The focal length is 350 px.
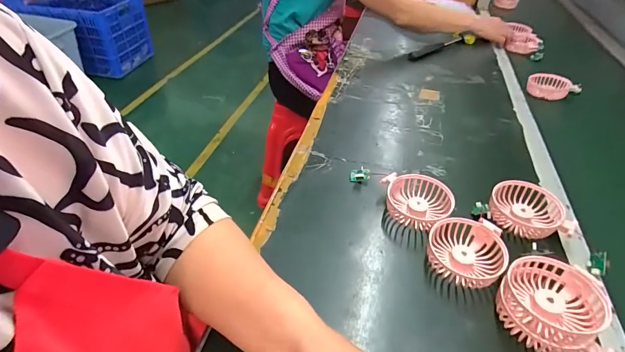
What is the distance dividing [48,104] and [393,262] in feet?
1.258

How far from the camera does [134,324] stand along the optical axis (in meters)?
0.251

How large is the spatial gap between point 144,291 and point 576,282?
1.365 feet

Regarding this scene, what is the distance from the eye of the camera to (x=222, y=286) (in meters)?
0.305

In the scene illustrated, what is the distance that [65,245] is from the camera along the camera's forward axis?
0.671 feet

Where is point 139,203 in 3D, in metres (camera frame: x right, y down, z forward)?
(-0.134, 0.021, 0.272)

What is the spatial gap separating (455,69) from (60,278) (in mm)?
861

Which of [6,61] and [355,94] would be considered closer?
[6,61]

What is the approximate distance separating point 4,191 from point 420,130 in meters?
0.606

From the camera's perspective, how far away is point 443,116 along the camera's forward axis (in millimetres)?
697

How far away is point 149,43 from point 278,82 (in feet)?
4.359

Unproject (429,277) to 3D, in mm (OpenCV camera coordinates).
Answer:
(144, 124, 430)

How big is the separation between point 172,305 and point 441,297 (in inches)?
11.53

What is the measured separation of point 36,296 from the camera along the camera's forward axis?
0.195 metres

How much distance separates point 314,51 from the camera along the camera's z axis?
101.0 cm

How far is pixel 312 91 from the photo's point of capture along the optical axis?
39.28 inches

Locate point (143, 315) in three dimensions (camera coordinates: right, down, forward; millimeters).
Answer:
(-125, 103, 259)

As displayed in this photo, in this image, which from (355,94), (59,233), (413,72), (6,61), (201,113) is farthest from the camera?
(201,113)

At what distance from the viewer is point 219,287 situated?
0.308 m

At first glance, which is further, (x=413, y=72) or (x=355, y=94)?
(x=413, y=72)

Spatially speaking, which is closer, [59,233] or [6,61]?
[6,61]

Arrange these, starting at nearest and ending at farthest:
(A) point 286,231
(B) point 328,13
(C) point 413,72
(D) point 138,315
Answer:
(D) point 138,315 → (A) point 286,231 → (C) point 413,72 → (B) point 328,13

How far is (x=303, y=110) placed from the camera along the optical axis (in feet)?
3.582
